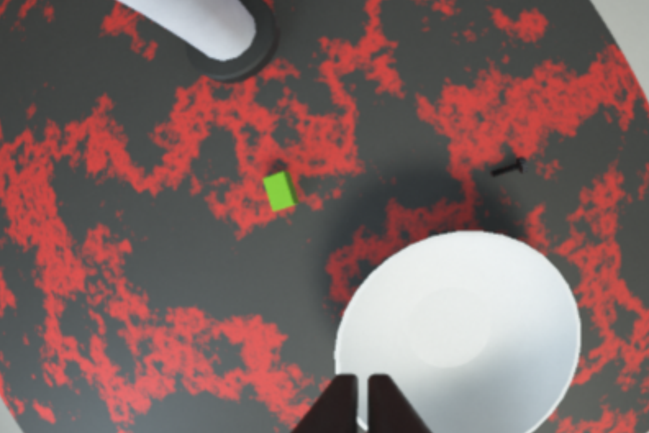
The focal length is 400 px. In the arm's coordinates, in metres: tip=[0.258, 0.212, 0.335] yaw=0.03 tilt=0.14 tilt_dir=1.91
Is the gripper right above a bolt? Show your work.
Bolt: at (517, 166)
Spot straight below the gripper: (377, 246)
Error right in the picture ≈ 0.123 m
Error up in the picture ≈ 0.073 m
Picture right, in the arm's axes = (cos(yaw), sin(yaw)) = (cos(0.03), sin(0.03)) = (1.000, 0.030)
Picture up, in the arm's axes = (-sin(yaw), cos(yaw)) = (-0.030, 1.000)
Move = error right · picture right + error up · picture up = 0.123 · (1.000, 0.030) + 0.073 · (-0.030, 1.000) = (0.121, 0.077) m
New position = tip + move = (0.258, 0.212) + (0.121, 0.077) = (0.379, 0.289) m
Length of the move = √(0.121² + 0.077²) = 0.143 m
Lined up (within 0.02 m)? 0.143 ≥ 0.02, so no
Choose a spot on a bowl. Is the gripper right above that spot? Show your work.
Bowl: at (466, 338)
Spot straight below the gripper: (377, 246)
Error right in the picture ≈ 0.084 m
Error up in the picture ≈ -0.086 m
Picture right, in the arm's axes = (cos(yaw), sin(yaw)) = (cos(0.03), sin(0.03)) = (1.000, 0.030)
Picture up, in the arm's axes = (-sin(yaw), cos(yaw)) = (-0.030, 1.000)
Move = error right · picture right + error up · picture up = 0.084 · (1.000, 0.030) + (-0.086) · (-0.030, 1.000) = (0.087, -0.083) m
New position = tip + move = (0.258, 0.212) + (0.087, -0.083) = (0.345, 0.129) m
Length of the move = √(0.087² + (-0.083)²) = 0.120 m
Lined up (within 0.02 m)? 0.120 ≥ 0.02, so no
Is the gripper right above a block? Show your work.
Block: at (281, 191)
Spot straight below the gripper: (377, 246)
Error right in the picture ≈ -0.081 m
Error up in the picture ≈ 0.049 m
Picture right, in the arm's axes = (cos(yaw), sin(yaw)) = (cos(0.03), sin(0.03)) = (1.000, 0.030)
Picture up, in the arm's axes = (-sin(yaw), cos(yaw)) = (-0.030, 1.000)
Move = error right · picture right + error up · picture up = -0.081 · (1.000, 0.030) + 0.049 · (-0.030, 1.000) = (-0.082, 0.047) m
New position = tip + move = (0.258, 0.212) + (-0.082, 0.047) = (0.176, 0.259) m
Length of the move = √((-0.082)² + 0.047²) = 0.095 m
Lined up (within 0.02 m)? 0.095 ≥ 0.02, so no
